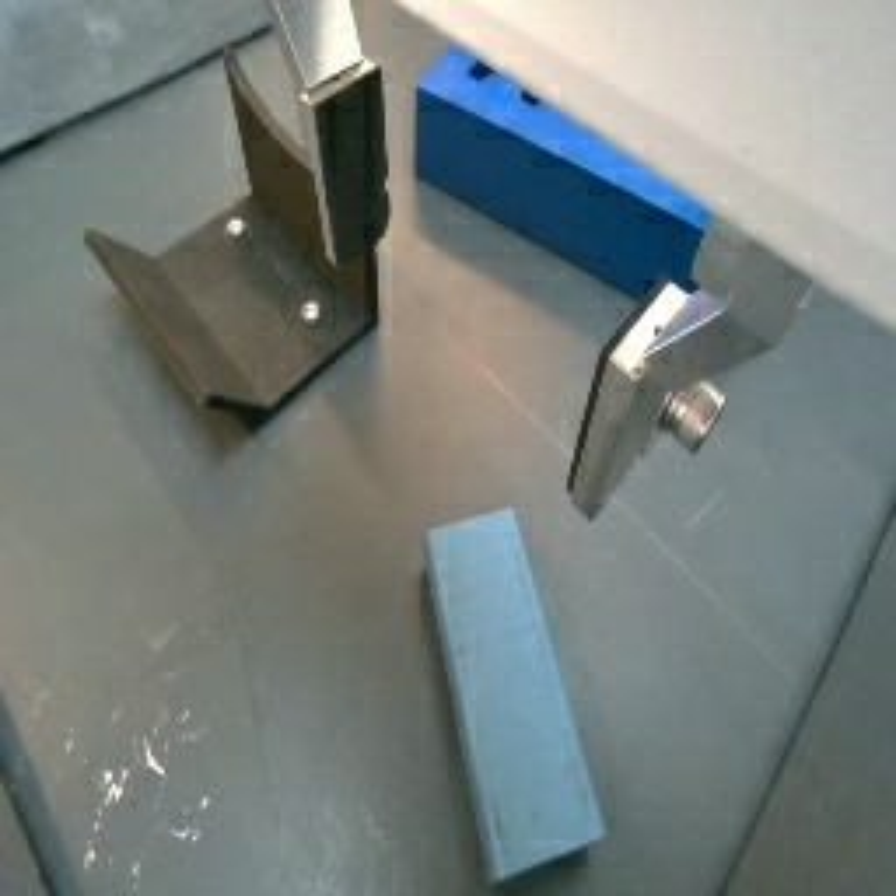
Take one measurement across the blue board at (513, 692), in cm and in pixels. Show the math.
Real span: about 4.1 cm
Edge pixels: (456, 707), (561, 680)
Span in pixels = sqrt((561 - 456)^2 + (707 - 680)^2) = 108 px
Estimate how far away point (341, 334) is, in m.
0.31
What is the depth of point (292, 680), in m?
0.23
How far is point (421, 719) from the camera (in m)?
0.23
